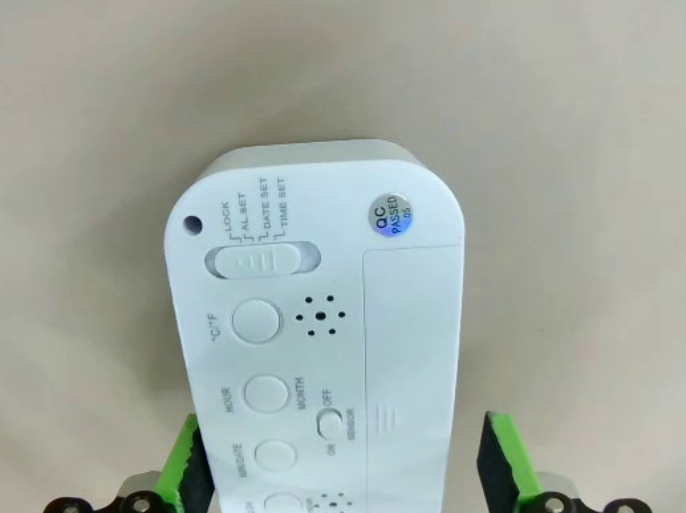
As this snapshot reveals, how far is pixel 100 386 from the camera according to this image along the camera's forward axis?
0.165 m

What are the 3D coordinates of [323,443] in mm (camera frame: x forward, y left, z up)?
(123, 5, -50)

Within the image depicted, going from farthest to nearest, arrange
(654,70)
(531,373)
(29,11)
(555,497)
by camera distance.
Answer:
(531,373) → (654,70) → (29,11) → (555,497)

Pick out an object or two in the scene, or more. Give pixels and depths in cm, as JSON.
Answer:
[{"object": "bare white clock", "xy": [317, 354], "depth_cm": 11.4}]

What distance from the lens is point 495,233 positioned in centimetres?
15.8

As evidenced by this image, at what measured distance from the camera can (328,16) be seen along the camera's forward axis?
13.3 centimetres

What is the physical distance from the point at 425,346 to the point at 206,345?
5.4 cm

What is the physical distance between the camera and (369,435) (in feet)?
0.406

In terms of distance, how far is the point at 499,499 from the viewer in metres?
0.107

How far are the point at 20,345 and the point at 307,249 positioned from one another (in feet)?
0.438

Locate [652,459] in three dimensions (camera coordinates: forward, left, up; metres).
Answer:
(0.206, -0.169, -0.106)

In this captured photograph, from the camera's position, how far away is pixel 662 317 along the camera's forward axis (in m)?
0.176

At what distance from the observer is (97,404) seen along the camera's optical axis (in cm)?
16.8

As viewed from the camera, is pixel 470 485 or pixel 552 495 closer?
pixel 552 495

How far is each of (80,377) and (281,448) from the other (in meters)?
0.095

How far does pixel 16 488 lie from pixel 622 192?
301mm

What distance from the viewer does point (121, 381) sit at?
0.165 metres

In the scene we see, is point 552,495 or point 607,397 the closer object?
point 552,495
